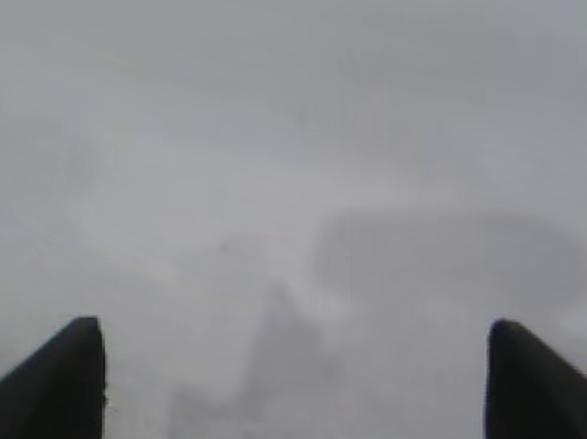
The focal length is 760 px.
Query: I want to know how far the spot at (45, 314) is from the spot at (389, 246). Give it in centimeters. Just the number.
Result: 13.1
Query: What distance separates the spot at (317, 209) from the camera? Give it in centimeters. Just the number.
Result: 27.4
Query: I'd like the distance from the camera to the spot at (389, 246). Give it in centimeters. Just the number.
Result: 26.6
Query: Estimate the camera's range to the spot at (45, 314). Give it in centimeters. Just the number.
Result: 28.8
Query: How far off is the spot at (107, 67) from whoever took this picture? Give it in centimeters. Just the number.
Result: 30.2
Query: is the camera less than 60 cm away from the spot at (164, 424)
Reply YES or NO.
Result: YES
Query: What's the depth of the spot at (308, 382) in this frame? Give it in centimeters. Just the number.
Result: 26.4
